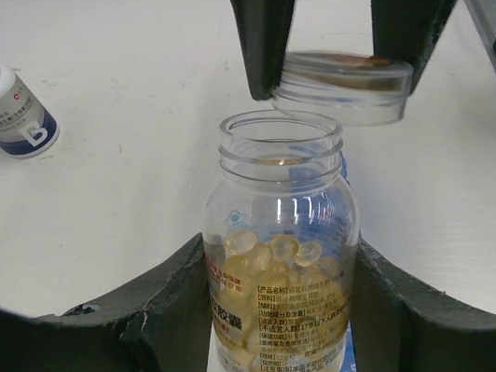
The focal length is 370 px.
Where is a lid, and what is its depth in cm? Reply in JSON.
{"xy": [362, 90], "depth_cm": 9.2}
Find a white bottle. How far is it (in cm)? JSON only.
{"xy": [22, 128], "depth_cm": 30.4}
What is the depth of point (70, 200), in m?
0.299
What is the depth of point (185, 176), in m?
0.304
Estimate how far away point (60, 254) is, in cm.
27.4
